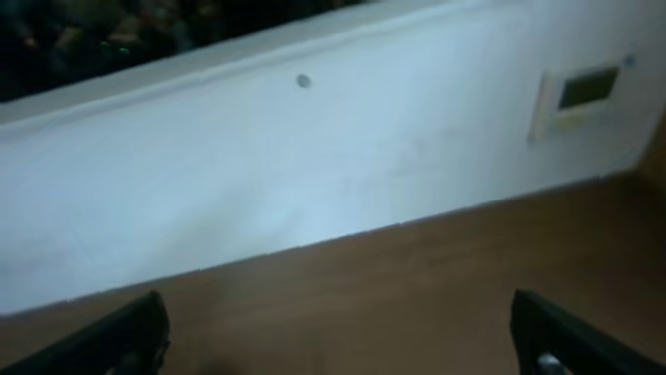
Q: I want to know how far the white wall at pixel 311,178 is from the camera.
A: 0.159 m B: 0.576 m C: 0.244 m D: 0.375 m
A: B
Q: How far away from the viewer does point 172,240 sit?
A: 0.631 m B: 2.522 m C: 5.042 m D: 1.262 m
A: A
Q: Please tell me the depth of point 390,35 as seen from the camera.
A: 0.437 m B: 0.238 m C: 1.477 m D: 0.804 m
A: A
